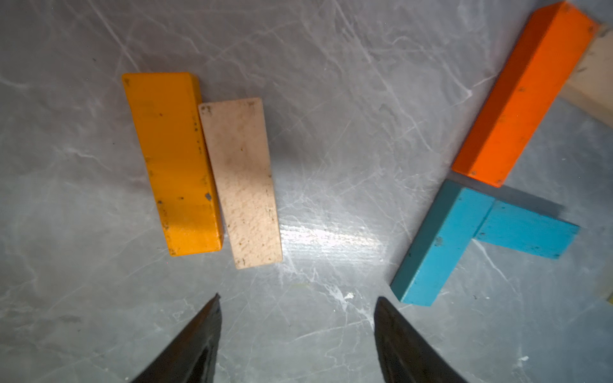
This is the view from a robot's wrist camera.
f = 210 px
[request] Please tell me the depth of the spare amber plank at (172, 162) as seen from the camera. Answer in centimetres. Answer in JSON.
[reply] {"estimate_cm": 10.4}
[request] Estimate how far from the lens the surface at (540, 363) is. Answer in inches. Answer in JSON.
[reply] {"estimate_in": 9.8}
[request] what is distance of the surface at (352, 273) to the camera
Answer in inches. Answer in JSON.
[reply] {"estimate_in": 6.4}
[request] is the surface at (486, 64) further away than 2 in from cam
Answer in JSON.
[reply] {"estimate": true}
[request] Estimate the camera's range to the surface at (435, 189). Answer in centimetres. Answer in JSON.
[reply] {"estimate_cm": 14.9}
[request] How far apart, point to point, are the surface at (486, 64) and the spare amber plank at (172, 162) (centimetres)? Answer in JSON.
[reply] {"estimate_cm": 18.0}
